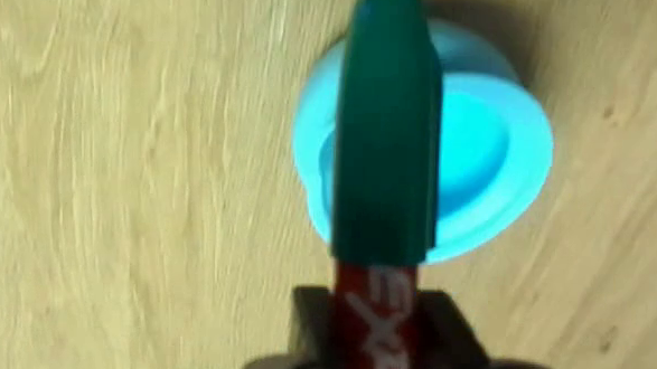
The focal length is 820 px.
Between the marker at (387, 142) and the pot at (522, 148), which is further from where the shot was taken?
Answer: pot
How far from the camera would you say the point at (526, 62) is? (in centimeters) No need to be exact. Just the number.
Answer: 42
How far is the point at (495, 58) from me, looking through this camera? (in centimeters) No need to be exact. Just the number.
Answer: 35
